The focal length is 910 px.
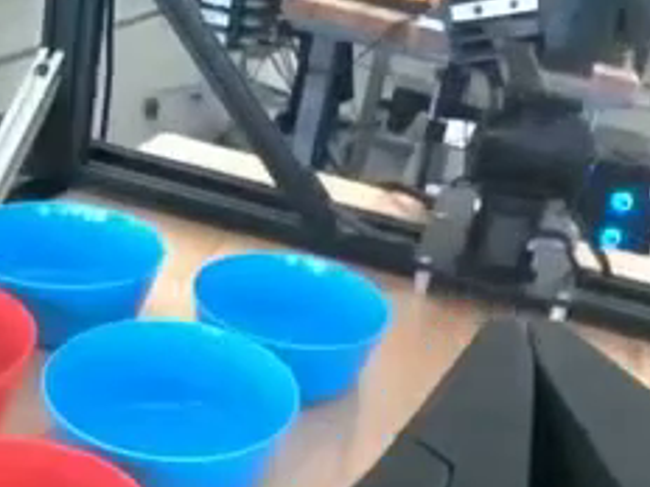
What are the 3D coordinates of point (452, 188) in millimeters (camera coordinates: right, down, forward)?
(103, -44, 711)

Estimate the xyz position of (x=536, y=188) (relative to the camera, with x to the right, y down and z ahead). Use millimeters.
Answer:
(164, -42, 680)

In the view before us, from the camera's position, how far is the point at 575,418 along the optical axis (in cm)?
7.6

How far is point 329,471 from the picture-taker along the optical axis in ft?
1.761

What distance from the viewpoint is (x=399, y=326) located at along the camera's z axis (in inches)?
28.42

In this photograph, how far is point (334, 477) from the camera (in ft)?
1.756

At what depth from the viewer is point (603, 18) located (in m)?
0.552

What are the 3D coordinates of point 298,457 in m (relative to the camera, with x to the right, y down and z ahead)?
(-0.014, 0.127, 0.547)

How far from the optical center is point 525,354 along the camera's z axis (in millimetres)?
90

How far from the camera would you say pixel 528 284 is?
71.7 centimetres

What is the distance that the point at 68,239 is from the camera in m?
0.664

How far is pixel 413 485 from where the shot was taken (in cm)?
6.4
